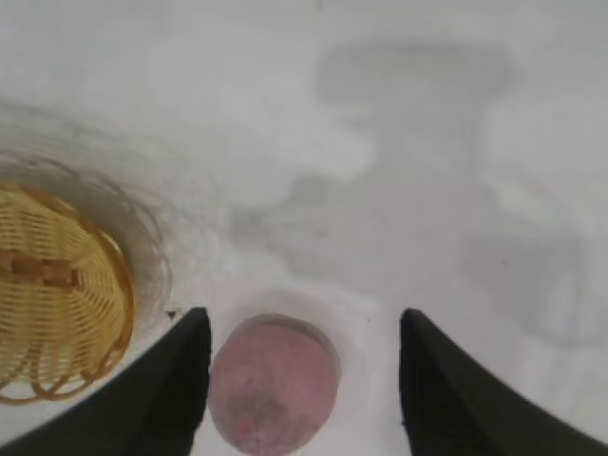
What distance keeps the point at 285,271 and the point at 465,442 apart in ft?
0.612

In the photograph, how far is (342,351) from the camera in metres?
0.262

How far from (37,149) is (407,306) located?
0.225 metres

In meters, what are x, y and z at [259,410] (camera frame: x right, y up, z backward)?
(-0.021, -0.087, -0.222)

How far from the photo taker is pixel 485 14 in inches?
8.91

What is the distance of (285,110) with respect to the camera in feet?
0.821

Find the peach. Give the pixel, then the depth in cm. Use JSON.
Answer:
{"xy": [273, 383], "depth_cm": 22.4}

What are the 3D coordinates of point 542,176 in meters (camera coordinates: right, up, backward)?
(0.111, 0.020, -0.231)

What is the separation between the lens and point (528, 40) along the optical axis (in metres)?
0.224

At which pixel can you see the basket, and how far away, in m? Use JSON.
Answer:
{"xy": [58, 294], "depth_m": 0.281}

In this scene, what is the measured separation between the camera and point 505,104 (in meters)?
0.229

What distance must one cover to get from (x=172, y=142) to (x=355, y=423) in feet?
0.599

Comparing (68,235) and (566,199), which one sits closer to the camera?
(566,199)

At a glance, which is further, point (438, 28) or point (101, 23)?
point (101, 23)

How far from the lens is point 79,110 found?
273 millimetres

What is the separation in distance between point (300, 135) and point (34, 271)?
174 mm

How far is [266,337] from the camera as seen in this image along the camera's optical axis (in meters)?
0.253

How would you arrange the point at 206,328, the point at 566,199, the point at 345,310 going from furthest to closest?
the point at 345,310 → the point at 566,199 → the point at 206,328

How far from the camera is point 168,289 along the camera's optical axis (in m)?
0.278
